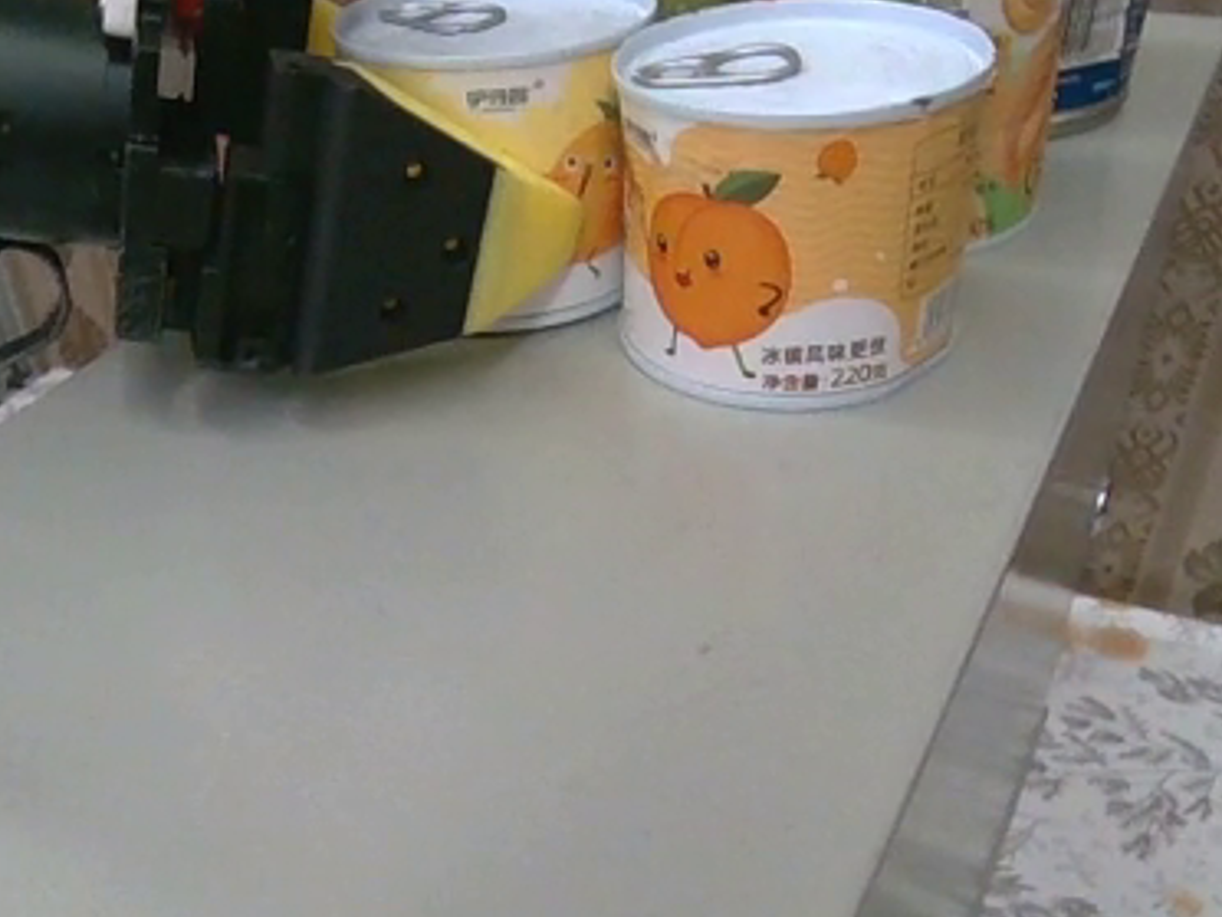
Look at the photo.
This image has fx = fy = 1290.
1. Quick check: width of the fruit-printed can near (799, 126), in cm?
6.6 centimetres
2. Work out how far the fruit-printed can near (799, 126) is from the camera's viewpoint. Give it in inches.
9.0 inches
